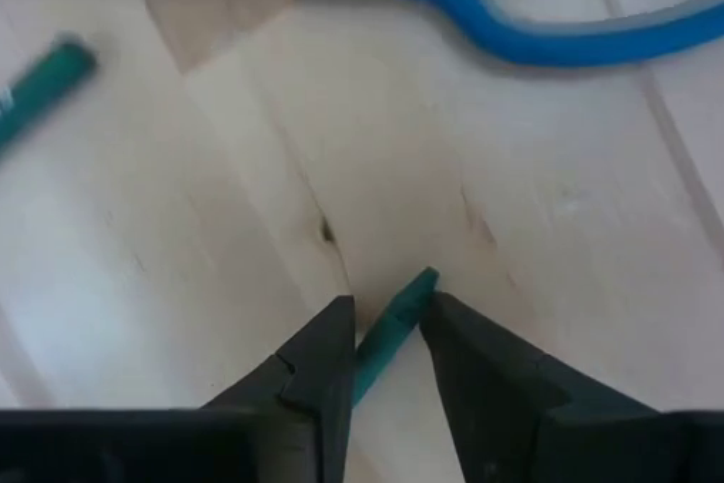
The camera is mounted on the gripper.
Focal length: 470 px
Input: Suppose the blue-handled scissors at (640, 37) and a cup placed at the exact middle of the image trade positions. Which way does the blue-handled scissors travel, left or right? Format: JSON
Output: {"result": "left"}
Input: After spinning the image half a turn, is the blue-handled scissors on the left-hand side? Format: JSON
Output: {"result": "yes"}
